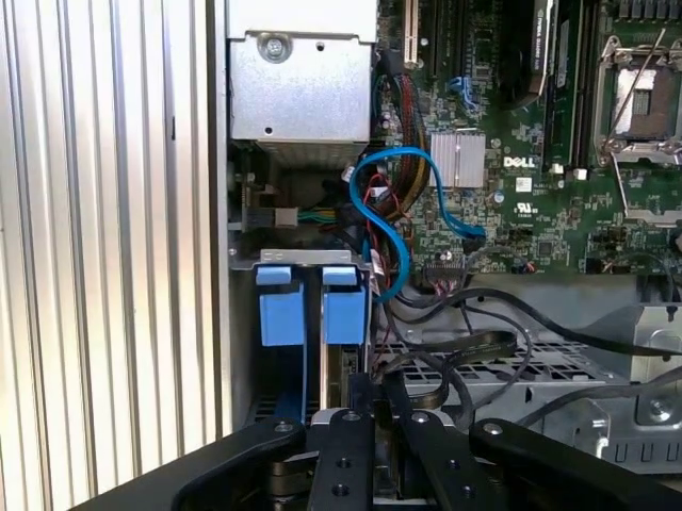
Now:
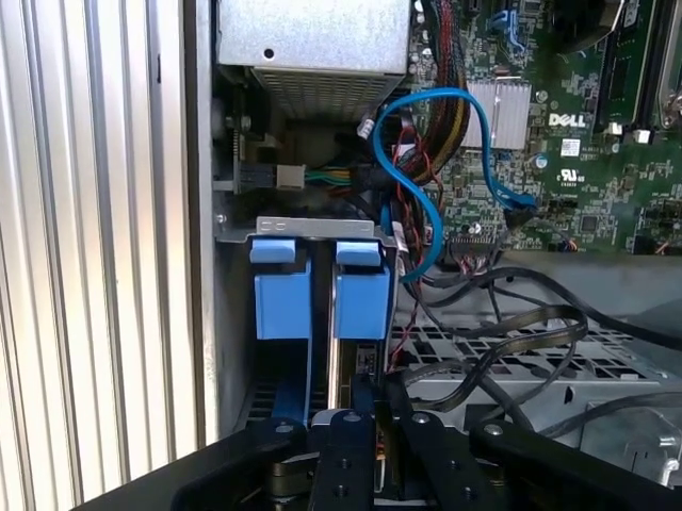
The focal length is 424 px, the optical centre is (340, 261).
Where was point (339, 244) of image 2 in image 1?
[324, 269]
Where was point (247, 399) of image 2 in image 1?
[252, 408]
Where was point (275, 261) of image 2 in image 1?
[275, 283]
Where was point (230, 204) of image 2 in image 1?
[239, 241]
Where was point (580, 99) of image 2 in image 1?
[528, 144]
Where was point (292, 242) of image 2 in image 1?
[288, 268]
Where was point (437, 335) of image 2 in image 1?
[417, 349]
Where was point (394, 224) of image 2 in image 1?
[372, 252]
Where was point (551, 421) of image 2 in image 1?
[516, 416]
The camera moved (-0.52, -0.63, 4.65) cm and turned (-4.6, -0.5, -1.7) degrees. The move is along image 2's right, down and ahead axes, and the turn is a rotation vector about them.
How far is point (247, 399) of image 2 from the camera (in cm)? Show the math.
Same point in image 1: (252, 408)
Lens distortion: small
Without the rotation = (252, 408) rotated by (4.6, 0.5, 1.7) degrees = (254, 368)
Disparity in y = 368 - 399 = -31 px
Pixels from centre = 368 - 261 = 107 px
Depth = (focal length * move down - pixels from centre * move ahead) / disparity = (424 * (-0.63) - 107 * 4.65) / (-31) = (-267.12 - 497.55) / (-31) = -764.67 / (-31) = 24.7 cm
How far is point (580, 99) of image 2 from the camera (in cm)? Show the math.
Same point in image 1: (528, 144)
Lens distortion: small
Without the rotation = (528, 144) rotated by (4.6, 0.5, 1.7) degrees = (541, 112)
Disparity in x = 541 - 580 = -39 px
Pixels from centre = 541 - 340 = 201 px
Depth = (focal length * move right - pixels from centre * move ahead) / disparity = (424 * (-0.52) - 201 * 4.65) / (-39) = (-220.48 - 934.65) / (-39) = -1155.13 / (-39) = 29.6 cm
